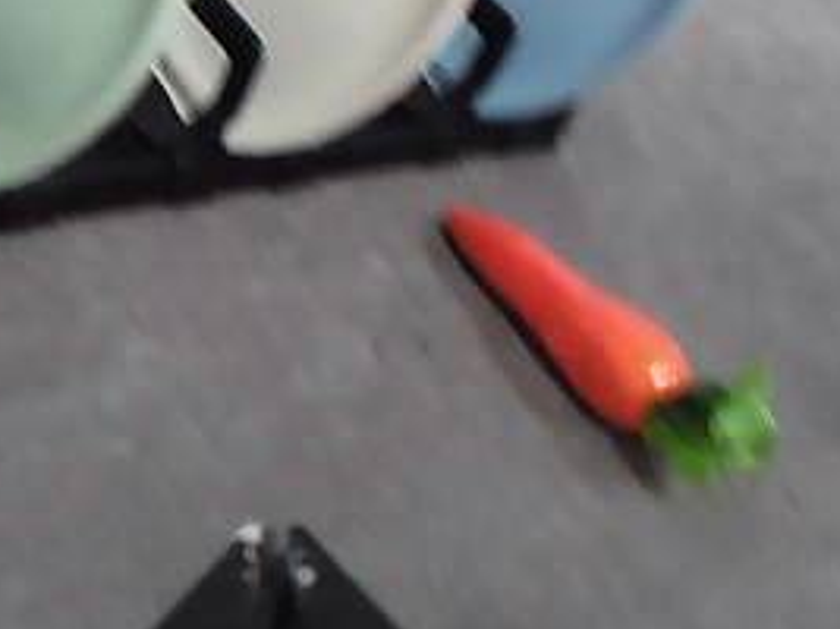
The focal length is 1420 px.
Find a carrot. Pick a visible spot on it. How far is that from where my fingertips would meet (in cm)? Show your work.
Where the fingertips would meet: pixel (274, 576), depth ≈ 13.3 cm
Carrot: pixel (605, 347), depth ≈ 57.1 cm
Forward = object depth − fingertip depth = 57.1 − 13.3 = 43.8 cm
Right of the fingertips ≈ 13.2 cm
Down from the fingertips ≈ -0.3 cm
Straight-line distance = √(forward² + right² + down²) = √(43.8² + 13.2² + (-0.3)²) = 45.7 cm
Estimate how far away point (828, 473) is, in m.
0.603
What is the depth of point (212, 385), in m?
0.526
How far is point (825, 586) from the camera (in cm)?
55.0
